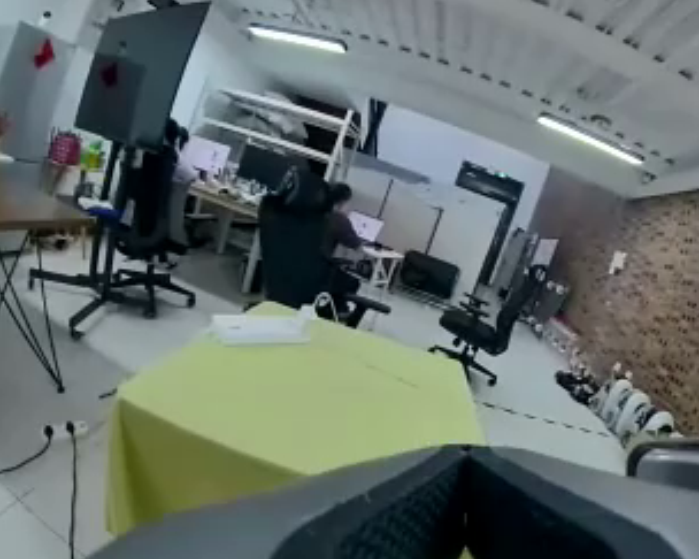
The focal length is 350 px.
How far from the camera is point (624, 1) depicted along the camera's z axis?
4.354ft

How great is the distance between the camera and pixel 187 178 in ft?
11.365

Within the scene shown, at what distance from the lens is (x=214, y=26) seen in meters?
3.678

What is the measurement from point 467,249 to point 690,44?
12.614ft

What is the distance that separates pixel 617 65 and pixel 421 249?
3.640m

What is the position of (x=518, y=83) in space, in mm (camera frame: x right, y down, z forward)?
(1693, -2150, 3125)

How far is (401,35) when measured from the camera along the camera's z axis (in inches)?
128.15

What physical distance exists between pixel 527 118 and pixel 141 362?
4.276 metres

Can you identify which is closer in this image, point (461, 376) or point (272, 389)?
point (272, 389)

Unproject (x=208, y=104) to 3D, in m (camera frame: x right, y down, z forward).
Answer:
(-1.868, -2.144, 4.235)

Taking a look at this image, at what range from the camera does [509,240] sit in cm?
561.0

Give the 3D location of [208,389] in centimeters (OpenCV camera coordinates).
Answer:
(-23.8, 17.8, 57.6)

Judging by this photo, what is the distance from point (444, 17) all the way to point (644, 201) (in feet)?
10.472

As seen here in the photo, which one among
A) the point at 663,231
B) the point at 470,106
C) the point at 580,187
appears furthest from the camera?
the point at 580,187

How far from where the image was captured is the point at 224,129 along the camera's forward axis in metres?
4.519

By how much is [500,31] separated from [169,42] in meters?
2.500

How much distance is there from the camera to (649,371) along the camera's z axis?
2289mm

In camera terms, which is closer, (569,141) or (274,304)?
(274,304)

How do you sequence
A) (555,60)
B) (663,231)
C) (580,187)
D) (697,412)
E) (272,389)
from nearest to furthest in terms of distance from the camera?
(272,389) → (697,412) → (555,60) → (663,231) → (580,187)

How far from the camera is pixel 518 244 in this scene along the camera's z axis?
554.6 centimetres

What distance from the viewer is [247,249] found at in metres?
4.606

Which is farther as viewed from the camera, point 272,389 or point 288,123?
point 288,123

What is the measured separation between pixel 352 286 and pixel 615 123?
10.729ft
